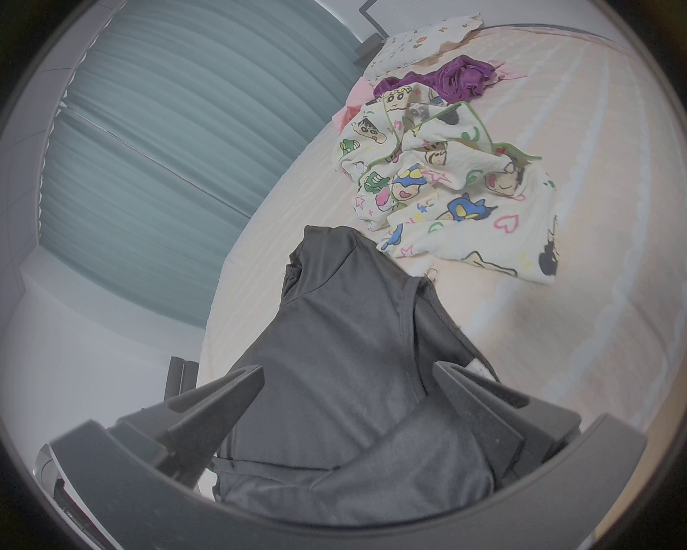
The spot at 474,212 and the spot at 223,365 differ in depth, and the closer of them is the spot at 474,212.
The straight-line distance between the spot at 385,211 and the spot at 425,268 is 8 cm.
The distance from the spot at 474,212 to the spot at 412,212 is 6 cm.
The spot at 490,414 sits 4 cm from the camera.
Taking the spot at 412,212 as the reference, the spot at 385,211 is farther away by 3 cm.
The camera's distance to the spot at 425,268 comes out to 17 cm.
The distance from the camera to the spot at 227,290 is 76 cm.
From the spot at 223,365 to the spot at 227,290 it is 41 cm.
